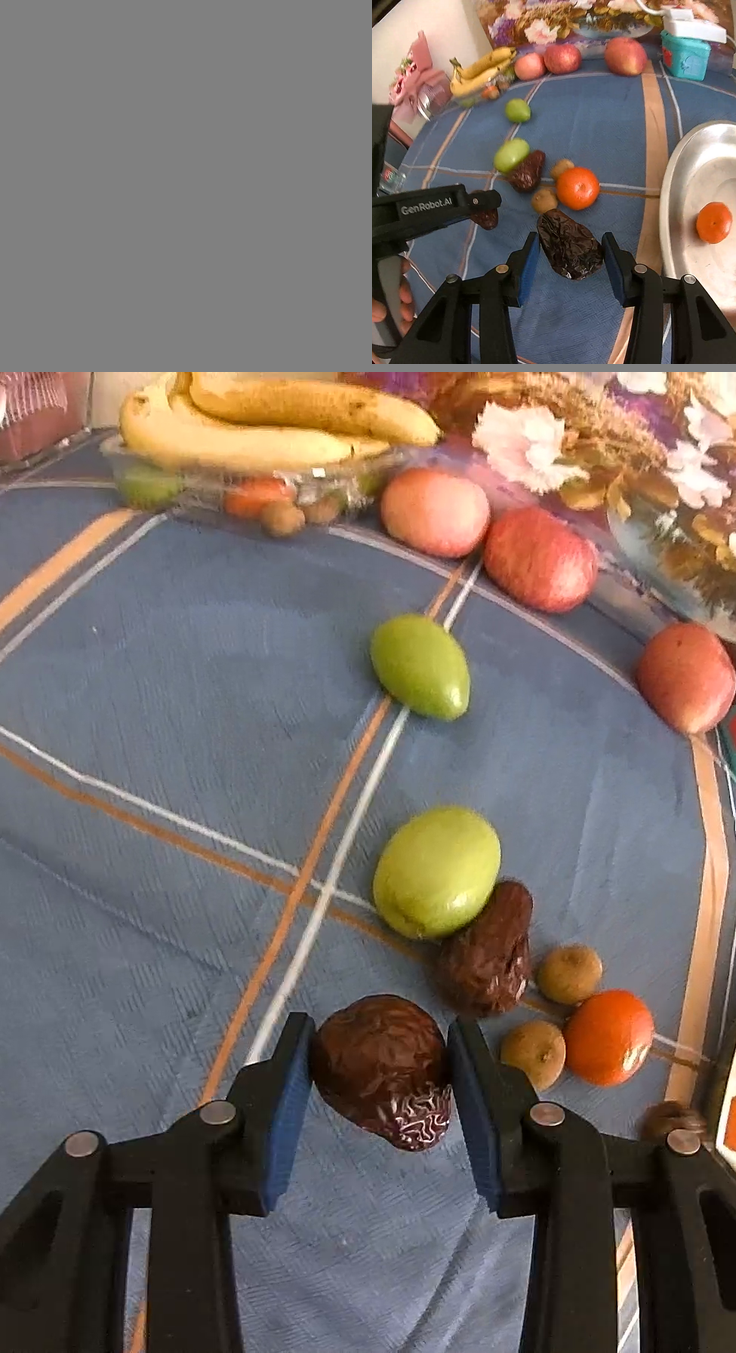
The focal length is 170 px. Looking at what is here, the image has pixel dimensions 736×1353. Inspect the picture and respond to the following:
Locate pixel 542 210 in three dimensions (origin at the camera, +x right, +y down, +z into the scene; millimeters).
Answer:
(-11, 28, 167)

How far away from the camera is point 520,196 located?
0.201 metres

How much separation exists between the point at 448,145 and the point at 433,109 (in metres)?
0.382

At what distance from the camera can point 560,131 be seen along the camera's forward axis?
22.4 centimetres

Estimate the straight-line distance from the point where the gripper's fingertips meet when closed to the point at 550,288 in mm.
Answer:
62

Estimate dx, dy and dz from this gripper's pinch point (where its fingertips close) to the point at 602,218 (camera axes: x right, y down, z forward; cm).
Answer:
(3.3, -1.0, 3.0)

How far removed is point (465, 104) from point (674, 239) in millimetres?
509

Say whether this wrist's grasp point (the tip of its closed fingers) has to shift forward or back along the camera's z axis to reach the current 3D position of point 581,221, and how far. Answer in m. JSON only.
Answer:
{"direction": "forward", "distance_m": 0.036}

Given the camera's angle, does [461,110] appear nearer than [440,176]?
No

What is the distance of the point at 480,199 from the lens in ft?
0.454

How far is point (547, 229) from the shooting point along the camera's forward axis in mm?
121

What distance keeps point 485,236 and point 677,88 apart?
35.3 centimetres

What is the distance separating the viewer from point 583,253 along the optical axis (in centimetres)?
9.9

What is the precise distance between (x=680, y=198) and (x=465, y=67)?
0.713 meters

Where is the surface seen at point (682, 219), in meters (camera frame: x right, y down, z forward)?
(0.116, 0.033, 0.122)

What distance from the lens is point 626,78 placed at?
9.23 inches

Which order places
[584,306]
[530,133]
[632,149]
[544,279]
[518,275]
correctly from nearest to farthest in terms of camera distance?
[518,275] → [584,306] → [544,279] → [632,149] → [530,133]

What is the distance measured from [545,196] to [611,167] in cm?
7.5

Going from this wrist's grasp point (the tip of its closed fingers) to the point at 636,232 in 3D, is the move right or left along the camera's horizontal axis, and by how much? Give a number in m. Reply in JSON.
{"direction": "right", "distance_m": 0.062}

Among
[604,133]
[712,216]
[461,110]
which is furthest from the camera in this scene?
[461,110]

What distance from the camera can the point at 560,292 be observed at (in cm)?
13.6

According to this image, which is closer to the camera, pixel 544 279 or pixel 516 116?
pixel 544 279

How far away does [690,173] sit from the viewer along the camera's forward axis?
133 millimetres

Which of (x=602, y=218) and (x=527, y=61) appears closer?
(x=602, y=218)

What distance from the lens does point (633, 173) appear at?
0.164m

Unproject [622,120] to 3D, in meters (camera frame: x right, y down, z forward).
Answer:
(0.085, -0.080, 0.196)

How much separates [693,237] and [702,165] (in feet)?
0.261
